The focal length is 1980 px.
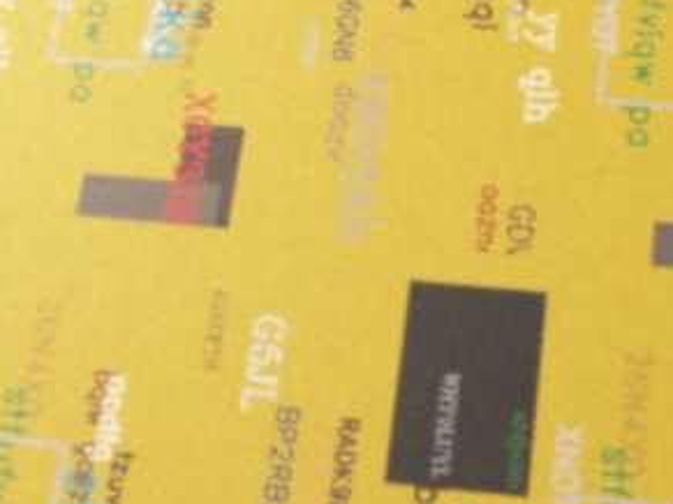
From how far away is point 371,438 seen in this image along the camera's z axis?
0.230 metres

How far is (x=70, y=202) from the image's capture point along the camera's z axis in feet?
0.806

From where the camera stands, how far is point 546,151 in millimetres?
244

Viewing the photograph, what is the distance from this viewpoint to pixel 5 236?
244 mm

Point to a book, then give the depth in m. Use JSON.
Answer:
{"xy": [542, 320], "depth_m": 0.234}

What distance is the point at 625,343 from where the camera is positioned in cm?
23.2
